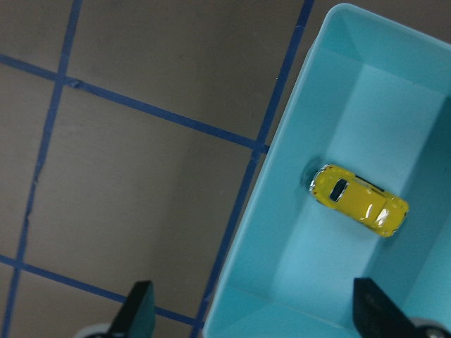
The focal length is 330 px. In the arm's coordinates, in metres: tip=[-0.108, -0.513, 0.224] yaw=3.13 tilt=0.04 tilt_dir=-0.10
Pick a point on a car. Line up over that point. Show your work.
Car: at (337, 188)
Where the gripper would land: (246, 213)
Gap right in the picture ≈ 0.097 m
Gap up in the picture ≈ 0.014 m
Picture right, in the arm's axes = (cos(yaw), sin(yaw)) = (cos(3.13), sin(3.13)) = (-1.000, 0.012)
Picture up, in the arm's axes = (-sin(yaw), cos(yaw)) = (-0.012, -1.000)
Move = gap right * picture right + gap up * picture up = 0.097 * (-1.000, 0.012) + 0.014 * (-0.012, -1.000) = (-0.097, -0.013) m
Goal = tip + move = (-0.108, -0.513) + (-0.097, -0.013) = (-0.205, -0.526) m
Length of the move = sqrt((-0.097)^2 + (-0.013)^2) = 0.098 m
Lined up already (within 0.02 m)? 0.098 >= 0.02, so no
